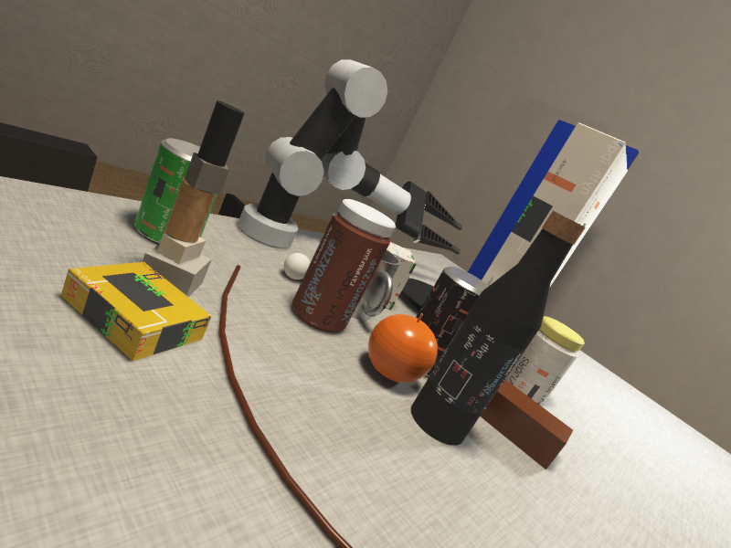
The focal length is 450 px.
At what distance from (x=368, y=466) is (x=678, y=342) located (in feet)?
8.70

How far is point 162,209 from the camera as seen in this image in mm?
502

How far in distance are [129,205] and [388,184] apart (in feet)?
1.33

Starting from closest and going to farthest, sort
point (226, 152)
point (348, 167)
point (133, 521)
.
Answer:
point (133, 521) < point (226, 152) < point (348, 167)

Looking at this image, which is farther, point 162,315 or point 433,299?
point 433,299

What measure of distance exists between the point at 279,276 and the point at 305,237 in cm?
21.5

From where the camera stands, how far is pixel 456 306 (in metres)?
0.50

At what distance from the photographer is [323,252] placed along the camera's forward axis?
0.49 metres

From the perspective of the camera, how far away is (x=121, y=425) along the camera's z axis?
0.28m

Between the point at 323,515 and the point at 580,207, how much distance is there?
40.1cm

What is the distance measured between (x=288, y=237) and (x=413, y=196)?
0.870 ft

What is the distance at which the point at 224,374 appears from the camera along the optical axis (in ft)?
1.22

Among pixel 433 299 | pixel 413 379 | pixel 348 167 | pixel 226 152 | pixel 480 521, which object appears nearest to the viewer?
pixel 480 521

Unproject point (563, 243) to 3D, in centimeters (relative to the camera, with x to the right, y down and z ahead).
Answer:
(16.5, -2.6, 37.9)

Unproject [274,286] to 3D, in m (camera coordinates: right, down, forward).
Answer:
(-0.113, 0.015, 0.564)

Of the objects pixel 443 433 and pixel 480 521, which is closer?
pixel 480 521

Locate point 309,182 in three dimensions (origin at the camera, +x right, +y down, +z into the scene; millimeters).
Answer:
(-81, -133, 659)

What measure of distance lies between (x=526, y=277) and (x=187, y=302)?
291 millimetres

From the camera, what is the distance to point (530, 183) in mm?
2074

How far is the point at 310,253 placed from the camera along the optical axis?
735 mm

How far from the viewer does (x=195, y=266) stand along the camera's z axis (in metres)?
0.45

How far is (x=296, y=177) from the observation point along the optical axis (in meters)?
0.65

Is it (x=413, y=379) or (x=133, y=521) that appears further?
(x=413, y=379)
